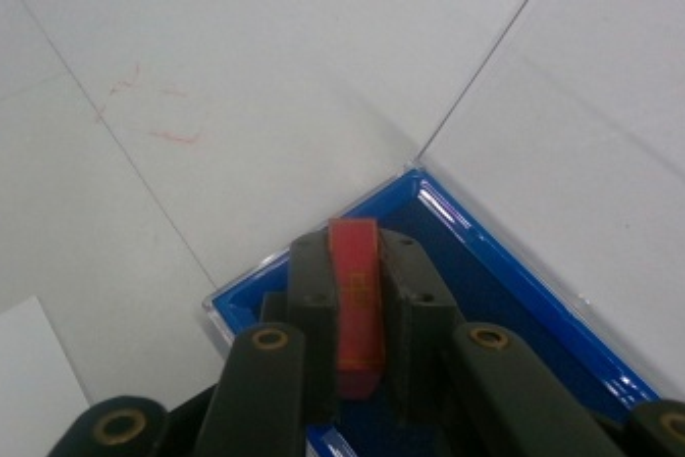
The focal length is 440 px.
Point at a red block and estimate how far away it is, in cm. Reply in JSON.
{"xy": [351, 233], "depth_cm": 10.9}
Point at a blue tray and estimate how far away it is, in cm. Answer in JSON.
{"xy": [376, 453], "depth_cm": 11.1}
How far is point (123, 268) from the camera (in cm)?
14.8
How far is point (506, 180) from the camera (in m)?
0.171
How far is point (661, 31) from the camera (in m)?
0.216
